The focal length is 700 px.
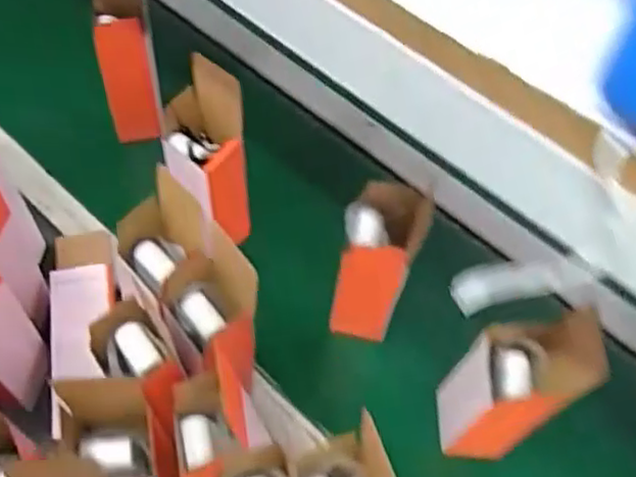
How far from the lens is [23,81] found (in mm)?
1277

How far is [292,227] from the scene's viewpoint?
90.7 centimetres

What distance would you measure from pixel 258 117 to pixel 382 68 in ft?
1.799

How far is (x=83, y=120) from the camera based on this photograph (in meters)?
1.329

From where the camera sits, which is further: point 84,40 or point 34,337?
point 84,40

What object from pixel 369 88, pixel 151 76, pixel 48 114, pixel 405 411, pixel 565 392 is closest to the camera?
pixel 369 88

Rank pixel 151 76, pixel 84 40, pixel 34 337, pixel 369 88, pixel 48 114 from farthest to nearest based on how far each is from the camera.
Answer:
1. pixel 48 114
2. pixel 84 40
3. pixel 151 76
4. pixel 34 337
5. pixel 369 88

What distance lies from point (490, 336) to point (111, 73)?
0.511 m

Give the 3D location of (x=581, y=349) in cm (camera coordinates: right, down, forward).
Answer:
(19.5, 8.3, 53.9)

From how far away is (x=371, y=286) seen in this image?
0.660 metres

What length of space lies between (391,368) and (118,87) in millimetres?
535

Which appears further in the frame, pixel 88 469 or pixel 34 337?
pixel 34 337

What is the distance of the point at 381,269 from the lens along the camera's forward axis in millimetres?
630

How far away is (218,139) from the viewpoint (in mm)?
716

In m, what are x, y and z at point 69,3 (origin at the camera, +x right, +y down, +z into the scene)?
(-0.410, -0.388, 1.134)

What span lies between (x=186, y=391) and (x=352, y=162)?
0.401 m

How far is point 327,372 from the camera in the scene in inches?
40.26

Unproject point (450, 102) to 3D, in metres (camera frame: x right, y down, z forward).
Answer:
(0.051, -0.052, 0.275)

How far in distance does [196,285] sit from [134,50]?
1.019 feet

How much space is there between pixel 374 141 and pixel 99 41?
13.38 inches

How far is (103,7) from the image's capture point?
2.403 feet

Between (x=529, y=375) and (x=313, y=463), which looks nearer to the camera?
(x=313, y=463)

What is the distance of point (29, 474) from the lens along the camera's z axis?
477 mm
